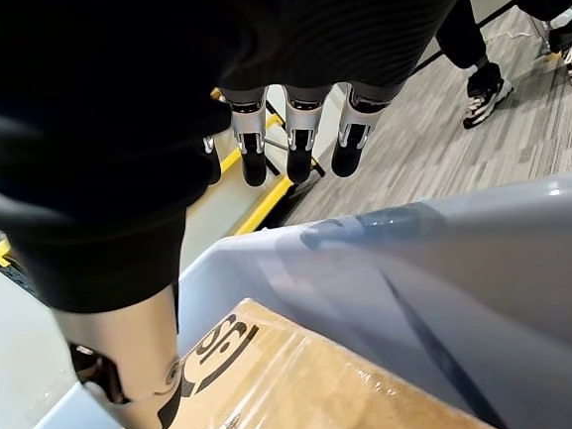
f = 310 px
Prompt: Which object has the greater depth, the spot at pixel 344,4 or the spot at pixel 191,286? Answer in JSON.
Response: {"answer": "spot at pixel 191,286"}

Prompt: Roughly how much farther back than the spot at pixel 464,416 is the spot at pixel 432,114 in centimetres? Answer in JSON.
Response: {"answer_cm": 135.9}

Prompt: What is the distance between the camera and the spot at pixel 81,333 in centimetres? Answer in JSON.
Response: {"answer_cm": 6.7}

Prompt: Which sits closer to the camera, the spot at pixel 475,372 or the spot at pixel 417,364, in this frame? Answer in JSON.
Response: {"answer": "spot at pixel 475,372"}

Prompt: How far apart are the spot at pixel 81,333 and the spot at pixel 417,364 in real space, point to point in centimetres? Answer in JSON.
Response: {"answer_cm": 16.5}

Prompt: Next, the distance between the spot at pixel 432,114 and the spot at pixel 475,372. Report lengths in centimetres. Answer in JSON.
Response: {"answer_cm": 151.9}

